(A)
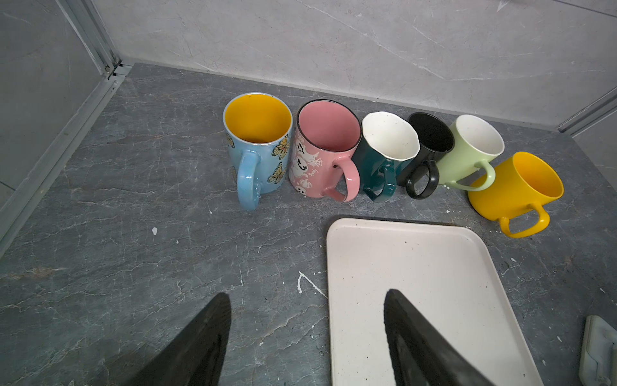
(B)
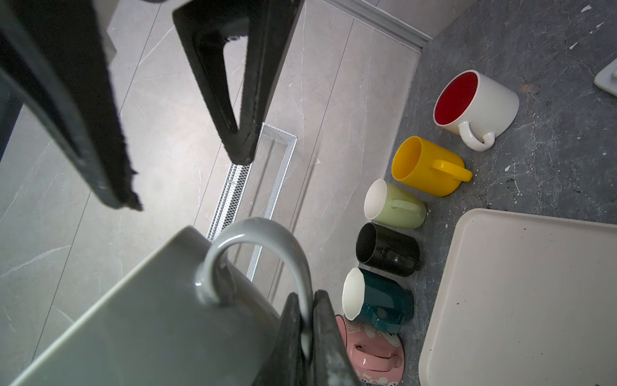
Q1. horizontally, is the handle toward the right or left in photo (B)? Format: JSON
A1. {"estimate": "right"}

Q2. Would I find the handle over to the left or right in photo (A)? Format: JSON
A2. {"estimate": "right"}

